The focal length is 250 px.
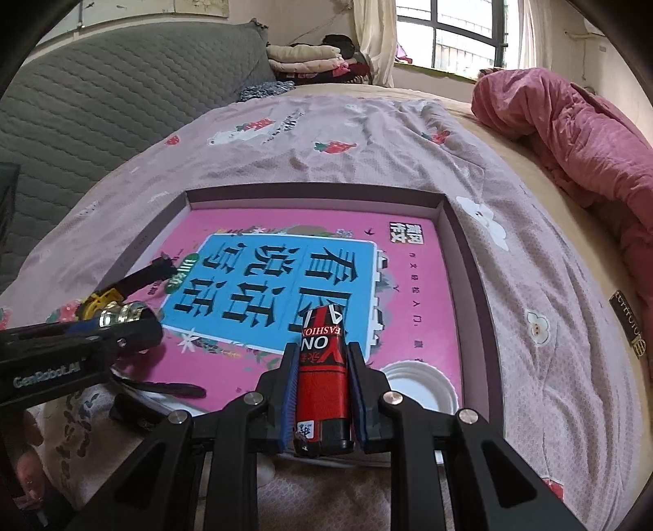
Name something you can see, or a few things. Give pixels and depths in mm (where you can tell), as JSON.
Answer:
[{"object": "shallow purple box", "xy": [461, 245], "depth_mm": 173}, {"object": "red lighter", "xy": [323, 380], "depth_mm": 99}, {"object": "grey padded headboard", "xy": [102, 94]}, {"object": "dark strap", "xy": [163, 388], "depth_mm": 115}, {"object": "white lid", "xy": [420, 386], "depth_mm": 116}, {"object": "pink quilt", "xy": [571, 139]}]

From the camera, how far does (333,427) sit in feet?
0.274

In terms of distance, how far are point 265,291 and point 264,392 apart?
109 mm

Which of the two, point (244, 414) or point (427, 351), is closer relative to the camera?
point (244, 414)

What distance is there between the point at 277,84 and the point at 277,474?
1.613 metres

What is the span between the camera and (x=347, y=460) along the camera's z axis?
10.0 cm

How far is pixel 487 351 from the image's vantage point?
115 millimetres

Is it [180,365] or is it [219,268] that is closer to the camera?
[180,365]

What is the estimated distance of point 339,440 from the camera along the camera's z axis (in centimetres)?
8.0

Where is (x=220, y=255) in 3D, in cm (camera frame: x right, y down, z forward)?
(-9.5, -2.8, 21.5)

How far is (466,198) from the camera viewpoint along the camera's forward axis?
11.01 inches

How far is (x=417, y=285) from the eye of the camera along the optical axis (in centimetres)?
17.8

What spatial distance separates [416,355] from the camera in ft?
0.464

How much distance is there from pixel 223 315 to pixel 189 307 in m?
0.033

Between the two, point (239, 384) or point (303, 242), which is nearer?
point (239, 384)

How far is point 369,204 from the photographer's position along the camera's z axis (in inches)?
9.45

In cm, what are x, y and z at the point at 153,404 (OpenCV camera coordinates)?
(-9.0, 6.2, 9.8)

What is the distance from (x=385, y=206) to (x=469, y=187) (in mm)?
176
